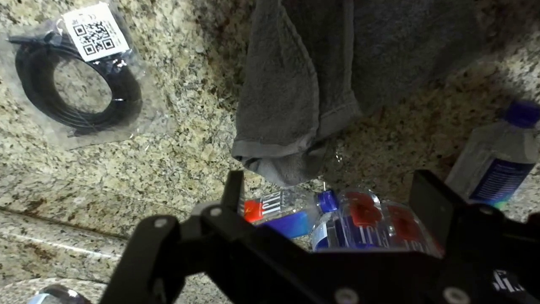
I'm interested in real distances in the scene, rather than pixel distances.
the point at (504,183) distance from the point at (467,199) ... 1.8 in.
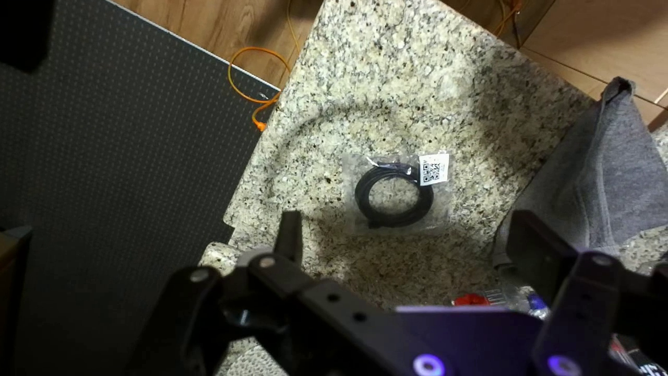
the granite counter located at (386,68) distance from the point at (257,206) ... 13.1 in.
